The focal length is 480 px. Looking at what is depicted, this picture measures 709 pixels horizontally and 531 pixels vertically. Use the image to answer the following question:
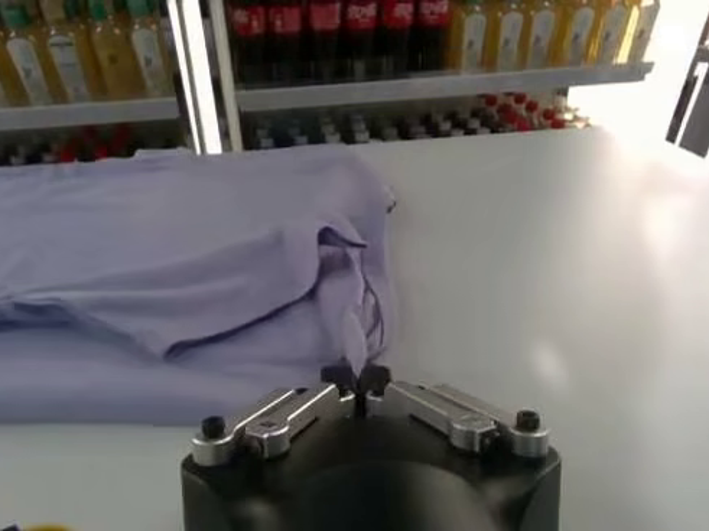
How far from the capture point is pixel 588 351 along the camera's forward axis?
0.244 meters

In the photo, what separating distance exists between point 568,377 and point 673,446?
0.158 ft

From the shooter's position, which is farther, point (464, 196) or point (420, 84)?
point (420, 84)

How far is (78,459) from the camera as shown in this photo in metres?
0.191

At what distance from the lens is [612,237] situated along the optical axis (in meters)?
0.333

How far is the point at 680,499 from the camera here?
7.07 inches

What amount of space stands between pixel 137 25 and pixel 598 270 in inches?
34.79

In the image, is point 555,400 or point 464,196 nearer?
point 555,400

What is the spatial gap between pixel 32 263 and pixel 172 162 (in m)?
0.176

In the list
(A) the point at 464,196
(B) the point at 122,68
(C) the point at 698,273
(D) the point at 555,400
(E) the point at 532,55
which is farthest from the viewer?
(E) the point at 532,55

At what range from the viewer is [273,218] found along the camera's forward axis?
34.2cm

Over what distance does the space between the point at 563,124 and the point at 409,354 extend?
1005 millimetres

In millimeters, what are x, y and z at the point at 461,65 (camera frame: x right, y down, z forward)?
(217, -407, 982)

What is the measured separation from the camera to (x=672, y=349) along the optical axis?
24.4 cm

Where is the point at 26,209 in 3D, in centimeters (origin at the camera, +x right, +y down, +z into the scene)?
(-24.9, -4.2, 35.6)

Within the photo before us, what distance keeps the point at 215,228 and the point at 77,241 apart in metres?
0.091

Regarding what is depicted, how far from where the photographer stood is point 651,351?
0.800 ft

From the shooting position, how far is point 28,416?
8.12 inches

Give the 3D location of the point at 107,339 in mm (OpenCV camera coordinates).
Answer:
(-136, 41, 258)

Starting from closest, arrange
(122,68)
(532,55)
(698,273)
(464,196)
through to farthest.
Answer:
1. (698,273)
2. (464,196)
3. (122,68)
4. (532,55)

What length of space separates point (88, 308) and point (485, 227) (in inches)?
10.28

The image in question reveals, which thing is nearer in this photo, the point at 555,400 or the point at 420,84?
the point at 555,400

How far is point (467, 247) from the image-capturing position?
32.4cm
